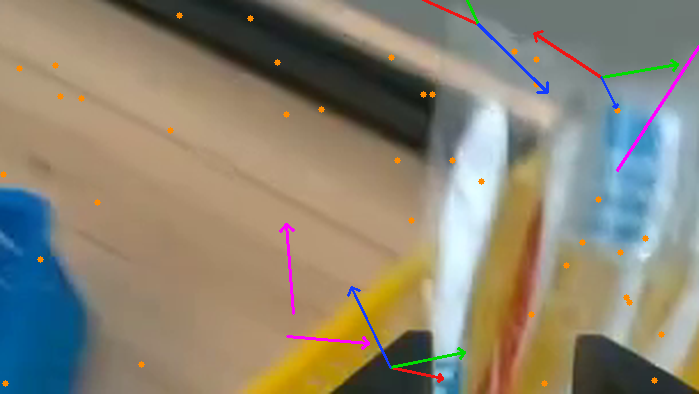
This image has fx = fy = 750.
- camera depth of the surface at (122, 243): 24.3 cm
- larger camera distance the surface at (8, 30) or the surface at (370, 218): The surface at (8, 30)
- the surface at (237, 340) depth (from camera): 22.6 cm
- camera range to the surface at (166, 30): 27.3 cm
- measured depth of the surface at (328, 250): 23.3 cm
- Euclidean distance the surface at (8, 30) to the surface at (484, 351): 21.2 cm
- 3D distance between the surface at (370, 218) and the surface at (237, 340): 5.4 cm
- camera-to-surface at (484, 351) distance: 16.0 cm
